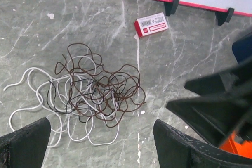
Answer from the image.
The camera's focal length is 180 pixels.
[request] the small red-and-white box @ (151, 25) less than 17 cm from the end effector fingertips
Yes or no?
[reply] no
